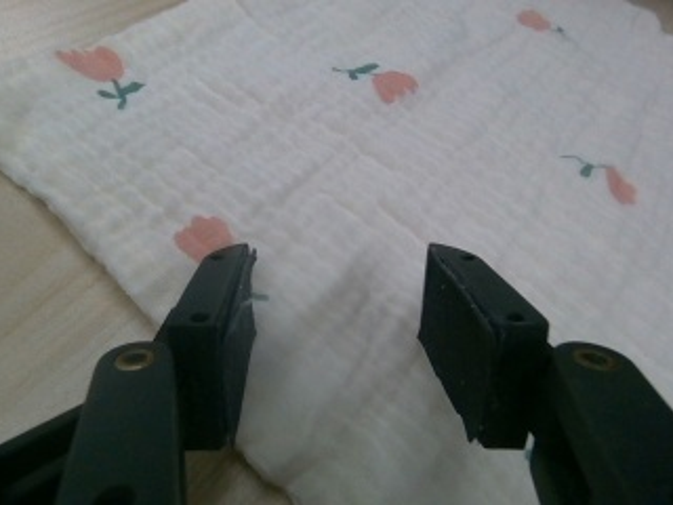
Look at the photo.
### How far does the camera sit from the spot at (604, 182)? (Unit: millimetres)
170 millimetres

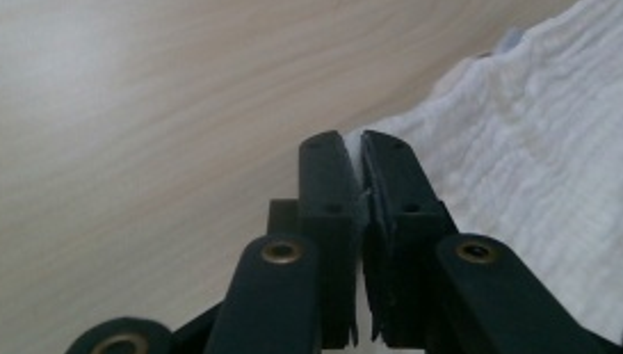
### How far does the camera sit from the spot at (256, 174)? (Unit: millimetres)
245 millimetres

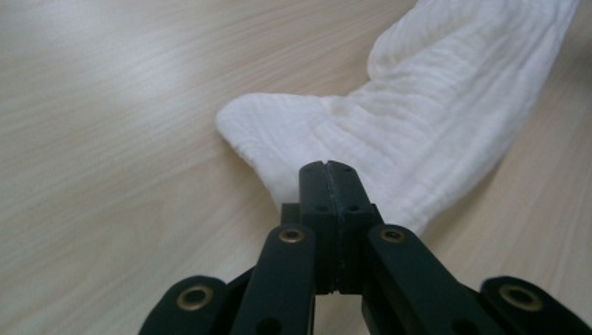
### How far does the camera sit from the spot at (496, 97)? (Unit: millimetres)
175 millimetres

